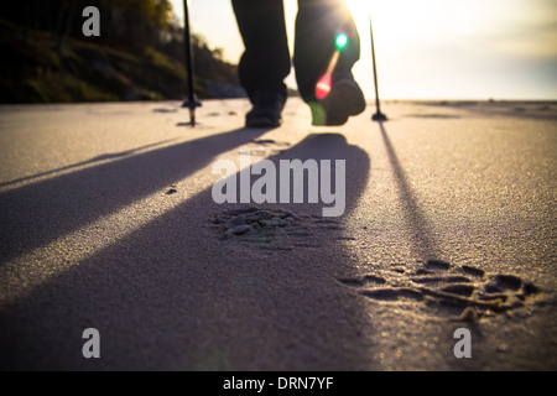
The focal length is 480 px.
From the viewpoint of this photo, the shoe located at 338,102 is 105.1 cm away.
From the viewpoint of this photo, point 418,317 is 37.4 cm away.
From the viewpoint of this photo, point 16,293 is 39.6 cm away.
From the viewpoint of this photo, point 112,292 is 39.8 cm away.
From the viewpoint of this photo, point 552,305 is 38.2 cm away.
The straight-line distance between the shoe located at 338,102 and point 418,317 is 74.2 cm.
